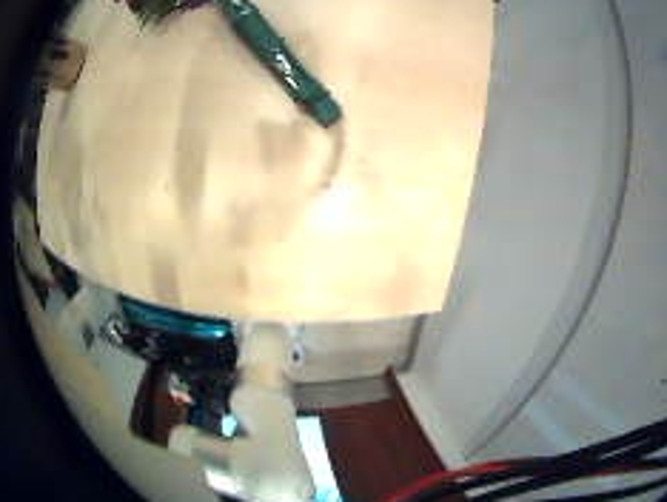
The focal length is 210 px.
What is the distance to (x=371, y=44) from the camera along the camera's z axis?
0.214 m

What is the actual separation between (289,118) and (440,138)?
0.236 m

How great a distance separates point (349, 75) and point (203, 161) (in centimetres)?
23.7

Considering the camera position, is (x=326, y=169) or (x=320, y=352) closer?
(x=326, y=169)

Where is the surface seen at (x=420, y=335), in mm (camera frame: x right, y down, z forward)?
(637, 688, 1576)

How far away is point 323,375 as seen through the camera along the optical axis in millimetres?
1746

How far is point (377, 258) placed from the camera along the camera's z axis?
1.180ft

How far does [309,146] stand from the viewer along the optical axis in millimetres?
277

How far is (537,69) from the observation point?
0.344 m

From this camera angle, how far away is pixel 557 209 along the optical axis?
43.8 cm

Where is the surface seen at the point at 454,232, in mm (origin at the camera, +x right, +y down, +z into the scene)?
(224, -28, 357)

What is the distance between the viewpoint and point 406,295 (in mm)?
403

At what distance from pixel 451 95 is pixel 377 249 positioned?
290 mm

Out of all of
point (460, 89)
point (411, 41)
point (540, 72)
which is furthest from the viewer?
point (540, 72)

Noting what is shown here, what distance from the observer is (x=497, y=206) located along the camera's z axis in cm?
72.2

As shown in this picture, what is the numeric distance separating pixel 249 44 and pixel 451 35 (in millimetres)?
321

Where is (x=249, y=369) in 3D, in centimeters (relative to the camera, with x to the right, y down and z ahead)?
(-13.6, 18.3, 31.9)

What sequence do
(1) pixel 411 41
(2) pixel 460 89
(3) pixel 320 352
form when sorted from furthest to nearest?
(3) pixel 320 352 > (2) pixel 460 89 > (1) pixel 411 41

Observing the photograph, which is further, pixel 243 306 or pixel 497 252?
pixel 497 252

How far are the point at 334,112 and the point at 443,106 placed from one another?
0.181m

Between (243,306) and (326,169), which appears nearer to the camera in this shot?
(326,169)

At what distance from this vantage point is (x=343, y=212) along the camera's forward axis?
1.050 feet

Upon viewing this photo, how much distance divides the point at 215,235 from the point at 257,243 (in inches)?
2.64
